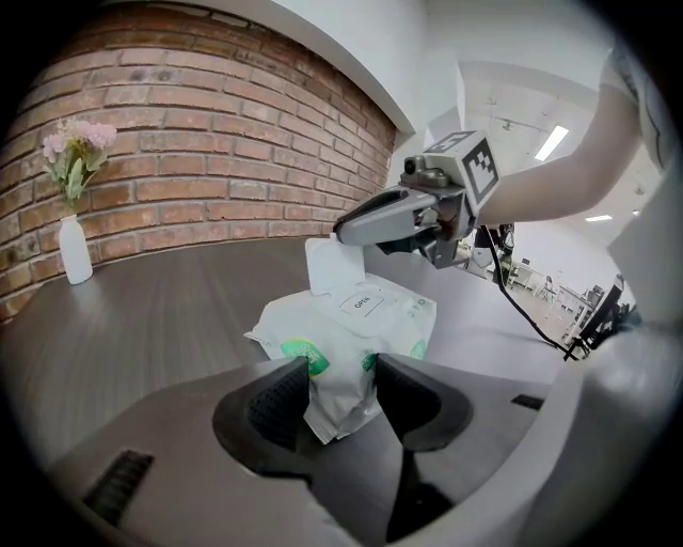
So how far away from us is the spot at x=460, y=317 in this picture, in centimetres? 25.8
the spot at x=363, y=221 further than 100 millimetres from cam yes
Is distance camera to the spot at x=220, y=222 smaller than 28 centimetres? no
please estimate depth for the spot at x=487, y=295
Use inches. 14.9
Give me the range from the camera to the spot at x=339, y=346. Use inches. 4.0
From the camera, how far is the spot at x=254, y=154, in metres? 0.371
